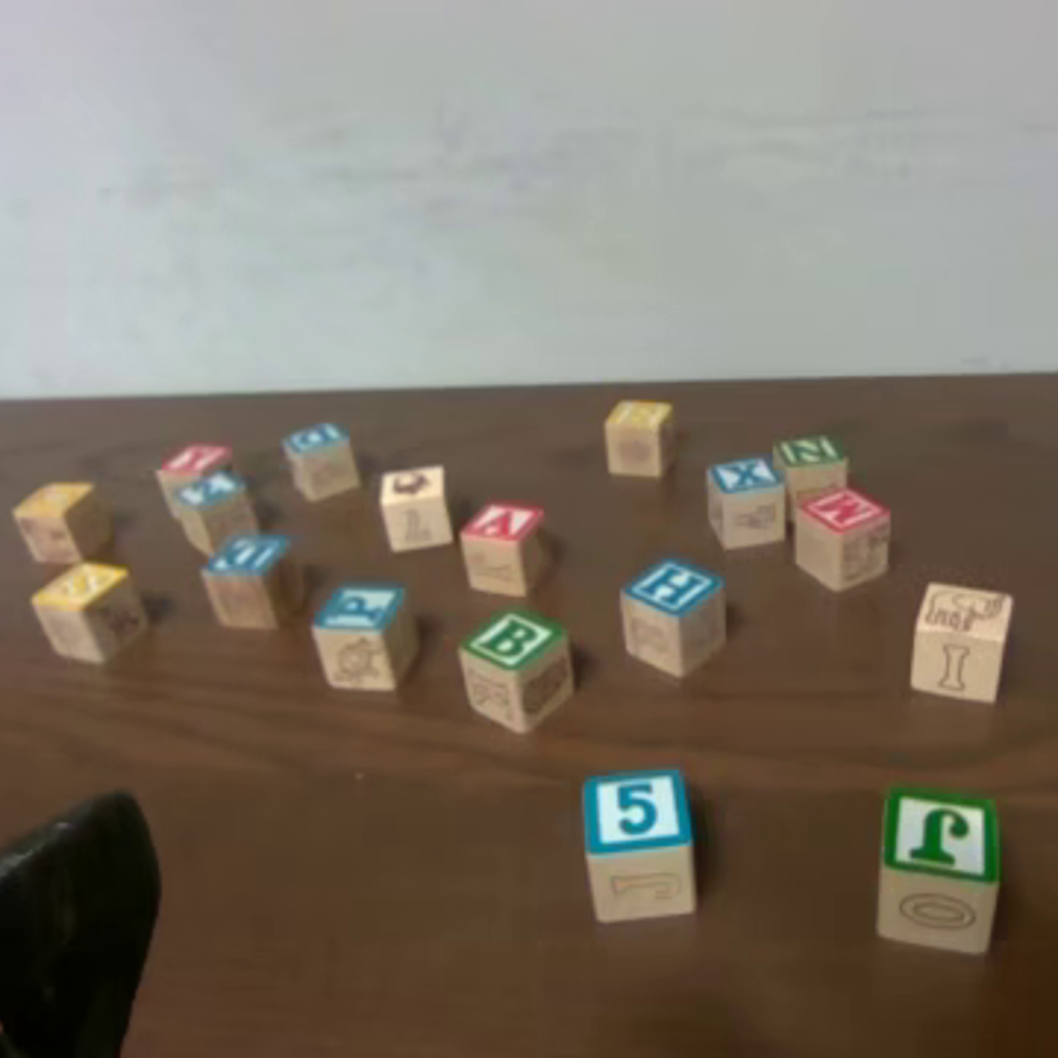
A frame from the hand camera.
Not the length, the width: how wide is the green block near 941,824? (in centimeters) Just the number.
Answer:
2.9
